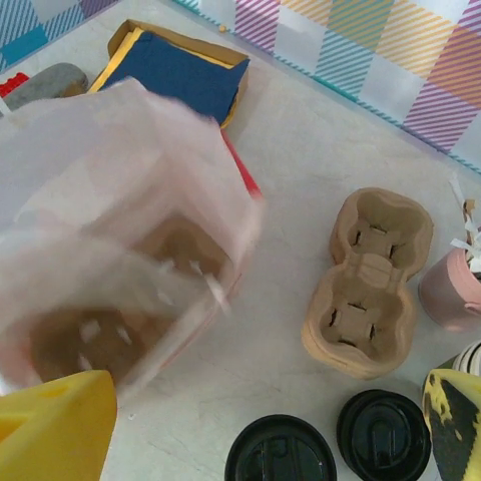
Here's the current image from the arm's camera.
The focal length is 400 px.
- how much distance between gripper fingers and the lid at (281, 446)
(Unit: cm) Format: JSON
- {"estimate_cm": 24.8}
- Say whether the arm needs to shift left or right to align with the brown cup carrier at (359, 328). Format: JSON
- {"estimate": "right"}
